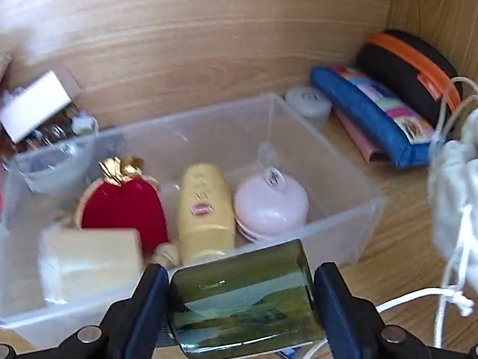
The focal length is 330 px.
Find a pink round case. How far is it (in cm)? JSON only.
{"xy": [270, 206], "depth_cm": 25.5}
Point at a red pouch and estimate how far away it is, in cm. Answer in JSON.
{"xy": [126, 211], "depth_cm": 25.7}
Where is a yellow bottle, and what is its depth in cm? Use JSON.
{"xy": [204, 214], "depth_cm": 25.9}
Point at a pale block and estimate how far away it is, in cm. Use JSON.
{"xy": [88, 265], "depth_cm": 18.3}
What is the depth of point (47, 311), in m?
0.142
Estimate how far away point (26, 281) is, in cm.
18.7
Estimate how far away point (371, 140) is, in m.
0.359
